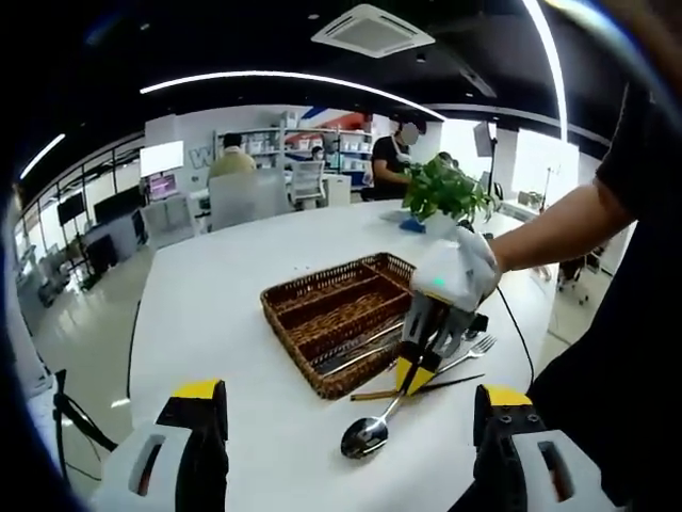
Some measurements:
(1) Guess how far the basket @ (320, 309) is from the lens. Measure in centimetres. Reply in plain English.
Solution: In this image, the depth of the basket @ (320, 309) is roughly 43.4 cm.
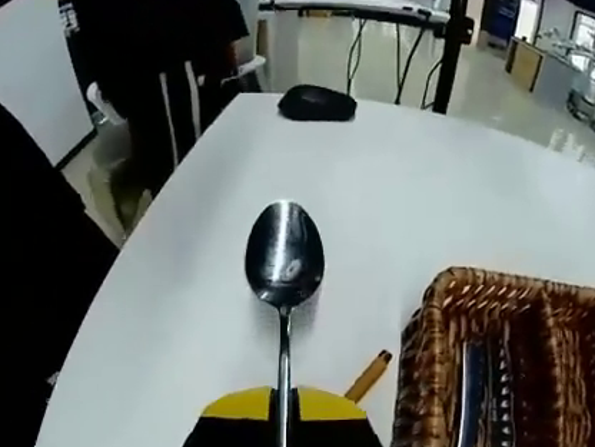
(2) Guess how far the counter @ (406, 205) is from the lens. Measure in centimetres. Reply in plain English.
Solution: In this image, the depth of the counter @ (406, 205) is roughly 26.1 cm.
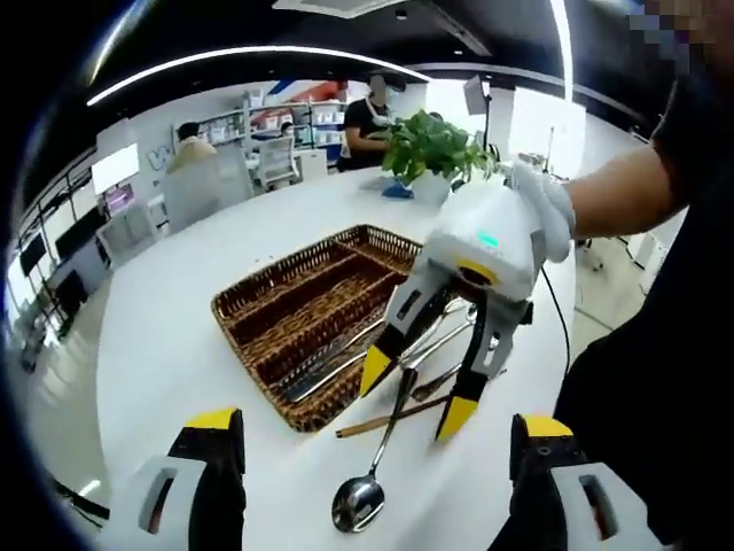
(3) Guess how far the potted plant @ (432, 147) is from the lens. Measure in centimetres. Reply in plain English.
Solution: In this image, the depth of the potted plant @ (432, 147) is roughly 61.9 cm.
